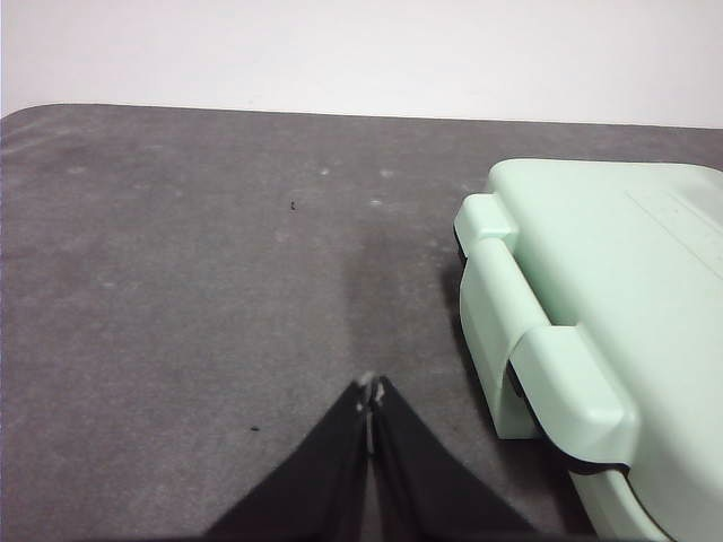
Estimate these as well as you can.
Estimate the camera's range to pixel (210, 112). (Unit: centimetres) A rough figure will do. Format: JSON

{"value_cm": 67}

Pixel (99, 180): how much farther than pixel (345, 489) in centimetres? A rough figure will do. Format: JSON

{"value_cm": 39}

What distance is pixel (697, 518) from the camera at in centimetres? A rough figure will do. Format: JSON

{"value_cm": 15}

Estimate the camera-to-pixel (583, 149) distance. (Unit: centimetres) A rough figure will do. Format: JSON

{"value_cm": 63}

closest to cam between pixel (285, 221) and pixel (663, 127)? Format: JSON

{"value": "pixel (285, 221)"}

